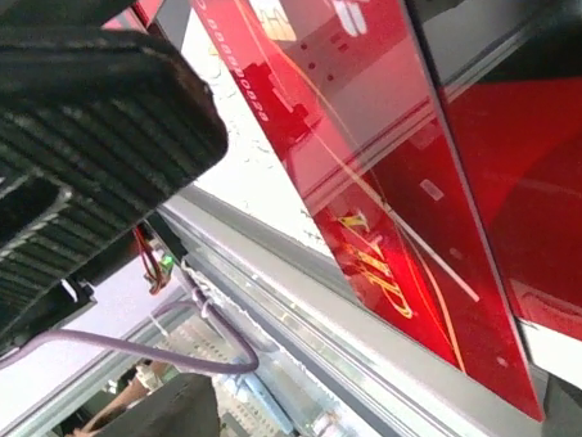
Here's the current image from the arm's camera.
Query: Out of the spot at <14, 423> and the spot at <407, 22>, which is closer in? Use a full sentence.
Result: Checking the spot at <14, 423> against the spot at <407, 22>, the one with less depth is the spot at <407, 22>.
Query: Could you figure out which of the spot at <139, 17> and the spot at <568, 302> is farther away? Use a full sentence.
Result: Of the two, the spot at <139, 17> and the spot at <568, 302>, the farther is the spot at <139, 17>.
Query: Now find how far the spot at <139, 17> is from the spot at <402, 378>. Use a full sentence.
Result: The distance of the spot at <402, 378> from the spot at <139, 17> is about 10.4 cm.
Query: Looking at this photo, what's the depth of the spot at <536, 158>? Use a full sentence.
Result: Measured from the camera, the spot at <536, 158> is 4.9 cm away.
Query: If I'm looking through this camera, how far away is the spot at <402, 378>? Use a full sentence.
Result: The camera sees the spot at <402, 378> at a depth of 13.8 cm.
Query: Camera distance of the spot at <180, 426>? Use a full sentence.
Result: From the viewpoint of this photo, the spot at <180, 426> is 8.7 cm away.
